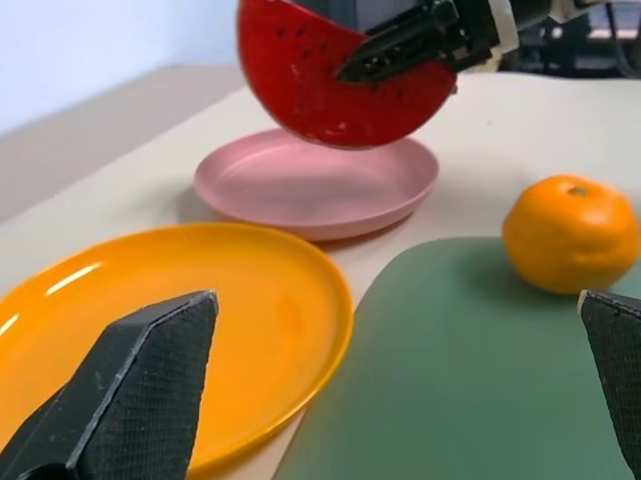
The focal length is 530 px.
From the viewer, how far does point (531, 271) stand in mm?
283

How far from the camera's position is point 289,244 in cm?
33.6

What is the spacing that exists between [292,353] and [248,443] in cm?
6.3

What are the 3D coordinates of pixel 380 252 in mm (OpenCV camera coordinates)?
(40, 9, 350)

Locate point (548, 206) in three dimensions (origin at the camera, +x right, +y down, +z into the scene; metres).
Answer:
(0.124, -0.018, 0.278)

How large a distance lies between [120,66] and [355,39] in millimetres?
557

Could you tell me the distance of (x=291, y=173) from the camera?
458mm

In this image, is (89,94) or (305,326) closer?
(305,326)

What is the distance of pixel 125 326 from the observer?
77 mm

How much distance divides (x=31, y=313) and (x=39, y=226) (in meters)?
0.14

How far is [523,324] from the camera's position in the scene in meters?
0.27

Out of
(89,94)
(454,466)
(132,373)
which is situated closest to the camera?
(132,373)

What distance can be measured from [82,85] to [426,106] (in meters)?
0.55

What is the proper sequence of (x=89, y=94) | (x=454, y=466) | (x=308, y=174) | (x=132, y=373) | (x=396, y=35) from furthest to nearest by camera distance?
1. (x=89, y=94)
2. (x=308, y=174)
3. (x=396, y=35)
4. (x=454, y=466)
5. (x=132, y=373)

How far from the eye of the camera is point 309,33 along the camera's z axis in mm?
349

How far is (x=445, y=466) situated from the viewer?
20.6 centimetres

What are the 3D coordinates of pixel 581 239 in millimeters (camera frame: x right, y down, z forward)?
(139, 0, 269)

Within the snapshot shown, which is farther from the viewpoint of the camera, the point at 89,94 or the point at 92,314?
the point at 89,94

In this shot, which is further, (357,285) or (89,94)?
(89,94)

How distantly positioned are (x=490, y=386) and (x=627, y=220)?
0.12 meters

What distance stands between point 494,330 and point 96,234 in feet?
0.97

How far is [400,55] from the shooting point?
333 mm

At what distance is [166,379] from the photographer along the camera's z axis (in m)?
0.08
